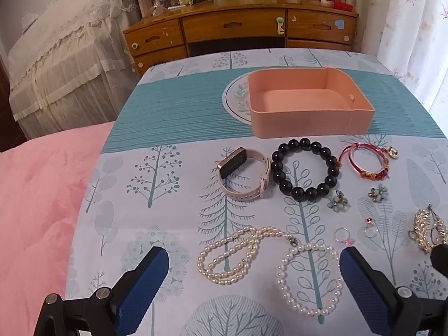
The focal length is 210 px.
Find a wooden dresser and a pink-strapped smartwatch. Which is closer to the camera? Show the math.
Wooden dresser: at (294, 22), depth ≈ 76.0 cm
Pink-strapped smartwatch: at (236, 159), depth ≈ 25.7 cm
Comparison: 25.7 < 76.0
Answer: pink-strapped smartwatch
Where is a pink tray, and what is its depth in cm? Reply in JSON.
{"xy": [291, 102], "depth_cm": 34.4}
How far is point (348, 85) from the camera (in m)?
0.315
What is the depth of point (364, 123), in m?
0.276
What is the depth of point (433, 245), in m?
0.188
